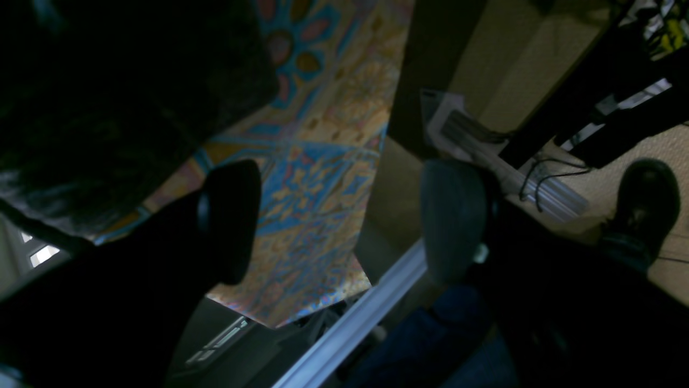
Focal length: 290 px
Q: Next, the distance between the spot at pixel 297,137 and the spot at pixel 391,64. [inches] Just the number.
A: 2.8
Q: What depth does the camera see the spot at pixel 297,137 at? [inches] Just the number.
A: 6.8
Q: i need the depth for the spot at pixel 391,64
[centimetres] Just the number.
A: 17.8
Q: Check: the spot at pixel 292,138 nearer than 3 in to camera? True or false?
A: false
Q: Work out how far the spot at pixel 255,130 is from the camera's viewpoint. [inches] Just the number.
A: 5.8
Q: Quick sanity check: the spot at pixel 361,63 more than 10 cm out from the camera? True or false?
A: true
